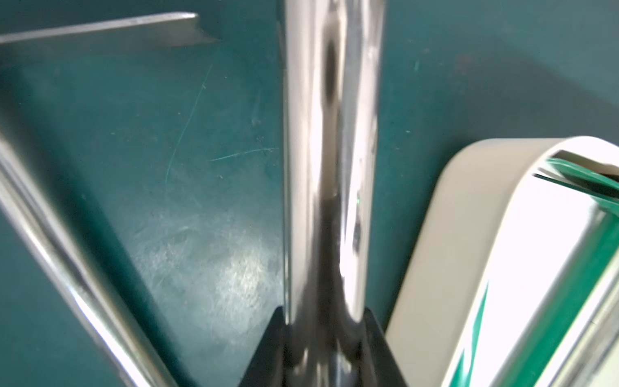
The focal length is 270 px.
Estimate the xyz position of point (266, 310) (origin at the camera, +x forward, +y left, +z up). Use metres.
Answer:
(0.220, 0.033, -0.083)

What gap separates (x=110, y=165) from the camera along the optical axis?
174 millimetres

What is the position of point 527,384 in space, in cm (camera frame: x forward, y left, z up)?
(26.7, -20.8, -17.0)

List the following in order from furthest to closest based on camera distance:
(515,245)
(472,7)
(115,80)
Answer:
(515,245) → (472,7) → (115,80)

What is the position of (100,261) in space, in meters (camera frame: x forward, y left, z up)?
(0.186, 0.135, -0.040)

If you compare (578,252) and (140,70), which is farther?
(578,252)

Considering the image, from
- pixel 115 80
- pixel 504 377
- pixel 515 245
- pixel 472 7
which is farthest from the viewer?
pixel 504 377

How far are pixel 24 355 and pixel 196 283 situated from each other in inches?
4.27

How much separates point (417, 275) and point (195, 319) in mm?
168

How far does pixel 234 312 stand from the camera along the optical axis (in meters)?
0.214

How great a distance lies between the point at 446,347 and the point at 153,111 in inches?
8.83

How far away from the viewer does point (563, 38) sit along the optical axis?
21.8 cm

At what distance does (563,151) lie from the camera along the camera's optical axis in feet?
0.552

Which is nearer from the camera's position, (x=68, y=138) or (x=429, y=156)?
(x=68, y=138)

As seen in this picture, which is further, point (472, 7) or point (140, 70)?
point (472, 7)

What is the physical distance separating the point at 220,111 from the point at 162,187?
6.0 centimetres

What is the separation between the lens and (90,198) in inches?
6.94

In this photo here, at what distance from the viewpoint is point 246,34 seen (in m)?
0.170

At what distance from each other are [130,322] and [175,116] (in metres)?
0.125

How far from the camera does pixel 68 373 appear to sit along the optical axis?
19.9 centimetres

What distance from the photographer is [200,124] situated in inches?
7.02

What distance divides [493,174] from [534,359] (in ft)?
0.712

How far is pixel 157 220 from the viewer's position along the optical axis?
0.615ft
